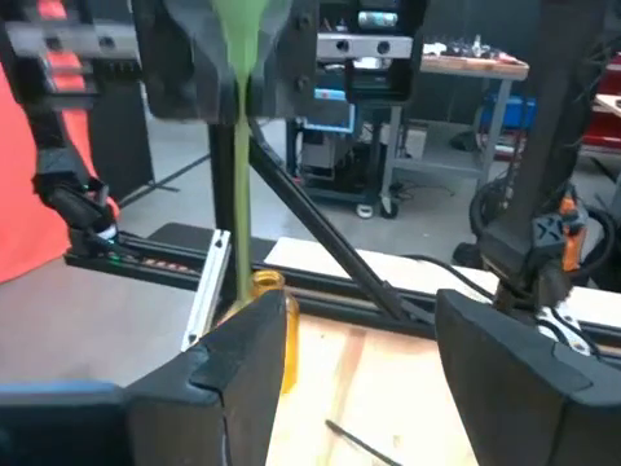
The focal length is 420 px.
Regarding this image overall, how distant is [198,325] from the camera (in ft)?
1.668

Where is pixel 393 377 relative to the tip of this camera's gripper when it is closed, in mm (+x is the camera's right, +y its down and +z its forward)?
(80, 143, 357)

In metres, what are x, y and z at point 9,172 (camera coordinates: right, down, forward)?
(-1.384, -0.277, 1.952)

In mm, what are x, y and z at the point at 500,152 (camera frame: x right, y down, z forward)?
(1654, -705, 3593)

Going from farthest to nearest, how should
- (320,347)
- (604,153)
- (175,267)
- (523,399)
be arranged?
(604,153) > (175,267) > (320,347) > (523,399)

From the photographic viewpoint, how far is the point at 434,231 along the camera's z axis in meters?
2.583

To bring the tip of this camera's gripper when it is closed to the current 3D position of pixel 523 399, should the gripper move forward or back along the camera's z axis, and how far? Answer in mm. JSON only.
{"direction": "back", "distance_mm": 42}

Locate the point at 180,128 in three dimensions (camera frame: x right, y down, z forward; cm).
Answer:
(-136.0, -109.2, 442.4)

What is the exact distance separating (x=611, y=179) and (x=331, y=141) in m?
2.425

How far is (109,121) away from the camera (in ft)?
8.299

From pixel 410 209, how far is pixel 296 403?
8.380 ft

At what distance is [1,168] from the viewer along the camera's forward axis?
1918 millimetres

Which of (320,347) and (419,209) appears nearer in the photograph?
(320,347)

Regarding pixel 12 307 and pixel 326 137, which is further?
pixel 326 137

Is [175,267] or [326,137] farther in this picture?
[326,137]

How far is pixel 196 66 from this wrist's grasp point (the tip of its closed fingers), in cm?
9.4

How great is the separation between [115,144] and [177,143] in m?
1.446

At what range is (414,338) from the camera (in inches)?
20.51

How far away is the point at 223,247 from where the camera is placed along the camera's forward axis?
528 millimetres

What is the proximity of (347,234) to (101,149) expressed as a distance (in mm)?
1548

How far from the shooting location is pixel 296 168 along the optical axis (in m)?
2.812

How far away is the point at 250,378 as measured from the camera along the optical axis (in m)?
0.071

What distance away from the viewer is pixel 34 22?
0.564 ft

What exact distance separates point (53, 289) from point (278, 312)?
7.328ft

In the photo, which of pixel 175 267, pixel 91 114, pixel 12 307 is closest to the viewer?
pixel 175 267

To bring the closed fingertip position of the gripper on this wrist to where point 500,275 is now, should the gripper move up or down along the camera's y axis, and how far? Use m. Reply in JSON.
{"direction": "down", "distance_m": 0.030}

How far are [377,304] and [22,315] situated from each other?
1.845 metres
